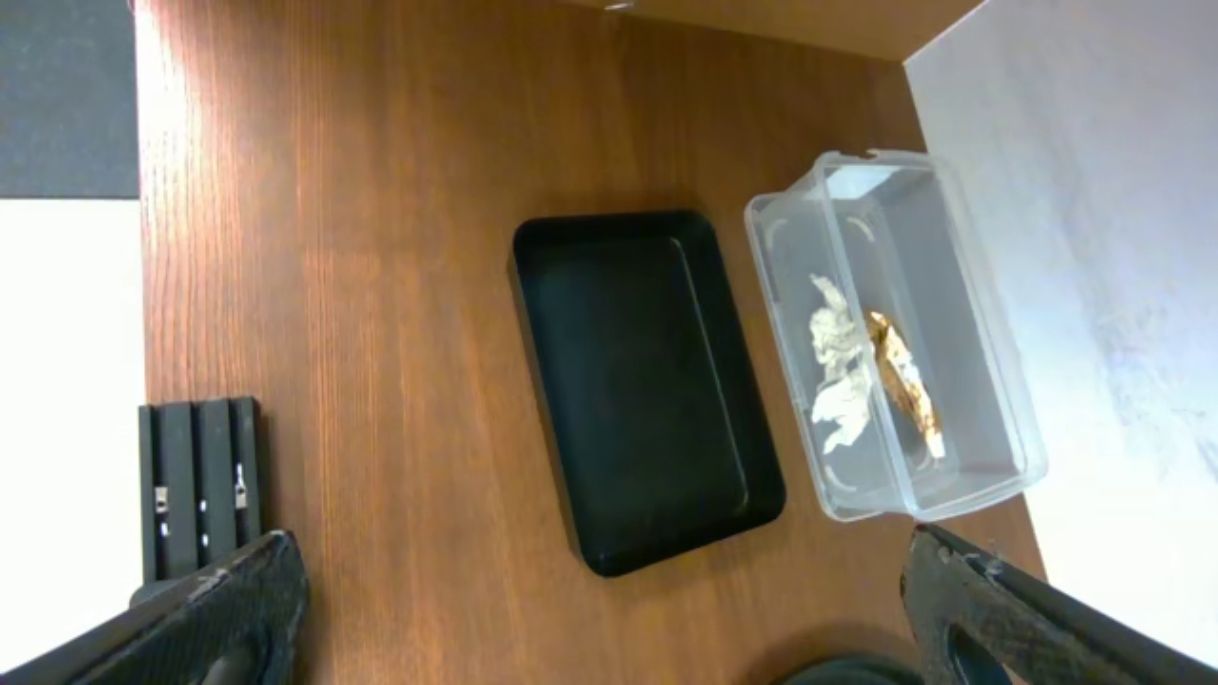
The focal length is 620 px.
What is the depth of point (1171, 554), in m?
0.577
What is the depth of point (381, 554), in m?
0.415
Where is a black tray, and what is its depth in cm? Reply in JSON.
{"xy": [649, 400], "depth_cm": 52.5}
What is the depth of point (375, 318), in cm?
44.8
